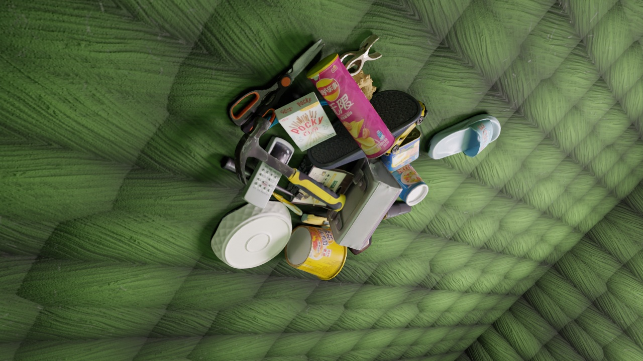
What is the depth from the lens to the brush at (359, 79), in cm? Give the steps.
Opposite edges: (272, 126), (369, 74)
Actual size across the line of sight ≈ 22.4 cm
Size in pixels = √((369 − 272)² + (126 − 74)²) = 110 px
Focal length ≈ 460 px
Distance from the camera = focal length × actual size ÷ size in pixels = 460 × 22.4 ÷ 110 = 93.7 cm
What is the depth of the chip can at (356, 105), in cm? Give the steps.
Opposite edges: (319, 61), (383, 154)
Actual size across the line of sight ≈ 21.9 cm
Size in pixels = √((383 − 319)² + (154 − 61)²) = 113 px
Distance from the camera = focal length × actual size ÷ size in pixels = 460 × 21.9 ÷ 113 = 89.2 cm
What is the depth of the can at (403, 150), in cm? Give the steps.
Opposite edges: (384, 165), (420, 133)
Actual size across the line of sight ≈ 12.1 cm
Size in pixels = √((420 − 384)² + (165 − 133)²) = 48 px
Distance from the camera = focal length × actual size ÷ size in pixels = 460 × 12.1 ÷ 48 = 116.0 cm
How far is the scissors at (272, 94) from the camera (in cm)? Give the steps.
Opposite edges: (230, 119), (324, 45)
Actual size across the line of sight ≈ 22.8 cm
Size in pixels = √((324 − 230)² + (119 − 45)²) = 120 px
Distance from the camera = focal length × actual size ÷ size in pixels = 460 × 22.8 ÷ 120 = 87.4 cm
